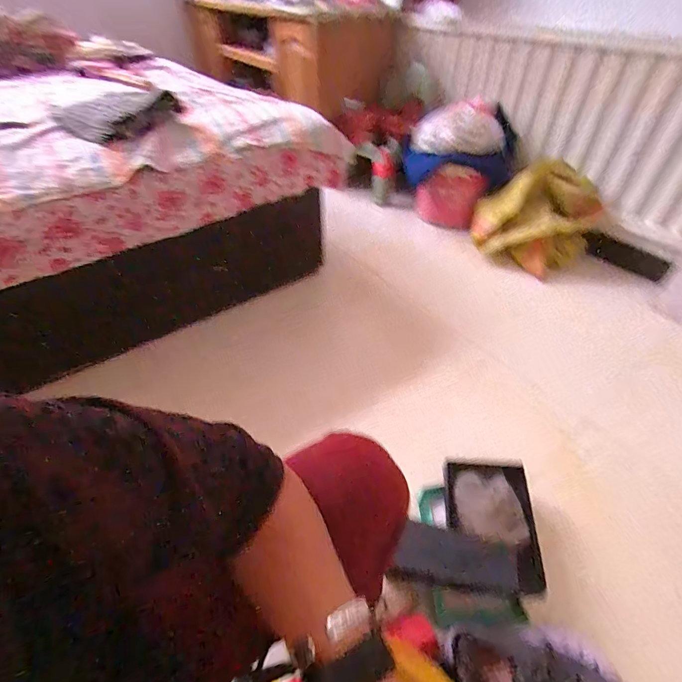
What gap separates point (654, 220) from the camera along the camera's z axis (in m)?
1.277

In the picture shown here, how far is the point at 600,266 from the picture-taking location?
130.0cm

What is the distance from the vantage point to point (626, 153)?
132.9 cm

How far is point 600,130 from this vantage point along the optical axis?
136.6 centimetres

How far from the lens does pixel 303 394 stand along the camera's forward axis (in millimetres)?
1353

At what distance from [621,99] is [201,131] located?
1.401 metres

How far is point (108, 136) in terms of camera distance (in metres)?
0.843

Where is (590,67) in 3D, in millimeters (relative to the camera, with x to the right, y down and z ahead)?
(884, -967, 1318)

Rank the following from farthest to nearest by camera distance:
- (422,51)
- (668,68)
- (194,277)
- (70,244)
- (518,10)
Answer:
(422,51), (518,10), (668,68), (194,277), (70,244)

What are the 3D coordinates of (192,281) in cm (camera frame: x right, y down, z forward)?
(-41.0, -16.5, 103.0)

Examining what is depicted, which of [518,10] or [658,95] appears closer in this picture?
[658,95]

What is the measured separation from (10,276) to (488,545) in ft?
3.468

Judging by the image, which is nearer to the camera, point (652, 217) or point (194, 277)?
point (194, 277)

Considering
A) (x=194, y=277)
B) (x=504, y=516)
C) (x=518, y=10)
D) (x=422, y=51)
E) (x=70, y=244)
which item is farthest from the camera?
(x=422, y=51)

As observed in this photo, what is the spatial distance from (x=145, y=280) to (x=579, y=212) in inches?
55.06

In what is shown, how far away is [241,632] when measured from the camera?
28.7cm

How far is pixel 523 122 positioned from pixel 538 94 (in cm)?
10.4

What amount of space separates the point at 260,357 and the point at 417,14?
144.5 cm

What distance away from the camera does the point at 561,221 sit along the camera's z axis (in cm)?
131.2

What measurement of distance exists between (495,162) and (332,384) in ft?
4.070

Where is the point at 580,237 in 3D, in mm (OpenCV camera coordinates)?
(841, -365, 1309)

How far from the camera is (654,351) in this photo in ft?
3.715
